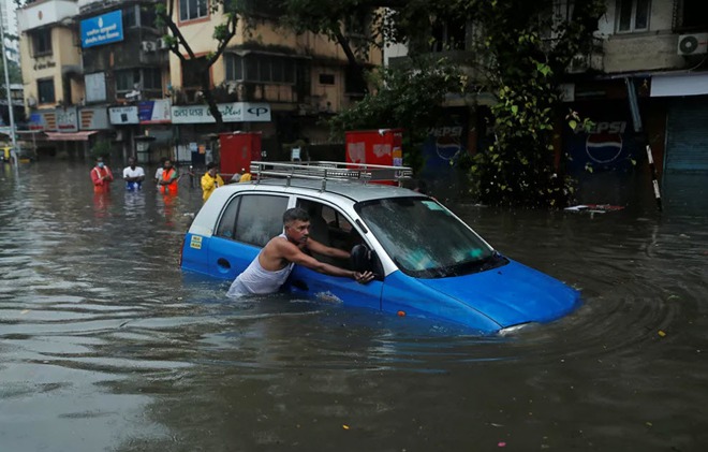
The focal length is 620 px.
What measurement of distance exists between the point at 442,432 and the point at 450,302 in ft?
4.35

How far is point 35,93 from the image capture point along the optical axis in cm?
4744

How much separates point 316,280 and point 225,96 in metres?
29.2

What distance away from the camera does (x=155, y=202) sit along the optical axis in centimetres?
1700

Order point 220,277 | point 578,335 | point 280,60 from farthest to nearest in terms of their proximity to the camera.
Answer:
point 280,60 → point 220,277 → point 578,335

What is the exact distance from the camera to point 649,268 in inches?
302

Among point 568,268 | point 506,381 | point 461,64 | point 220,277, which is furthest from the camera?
point 461,64

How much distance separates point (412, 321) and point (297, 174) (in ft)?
7.08

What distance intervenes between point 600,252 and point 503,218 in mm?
3630

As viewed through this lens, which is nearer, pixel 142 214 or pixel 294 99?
pixel 142 214

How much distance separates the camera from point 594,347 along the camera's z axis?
4.57 meters

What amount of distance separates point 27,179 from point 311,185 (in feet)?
80.1

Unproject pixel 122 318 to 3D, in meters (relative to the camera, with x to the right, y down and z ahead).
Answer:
(-2.15, 0.86, 5.80)

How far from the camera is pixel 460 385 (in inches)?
156

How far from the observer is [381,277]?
196 inches

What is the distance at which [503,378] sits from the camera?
4043 mm

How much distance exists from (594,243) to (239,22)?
2686 centimetres

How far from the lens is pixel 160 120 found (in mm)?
37906

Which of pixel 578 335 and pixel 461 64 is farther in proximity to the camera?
pixel 461 64

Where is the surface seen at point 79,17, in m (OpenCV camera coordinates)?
(-18.26, -13.87, 41.47)

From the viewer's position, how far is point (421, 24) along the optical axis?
1581 centimetres

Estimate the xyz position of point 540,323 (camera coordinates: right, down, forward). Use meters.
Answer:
(1.40, 0.73, 4.68)

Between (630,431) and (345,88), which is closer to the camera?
(630,431)
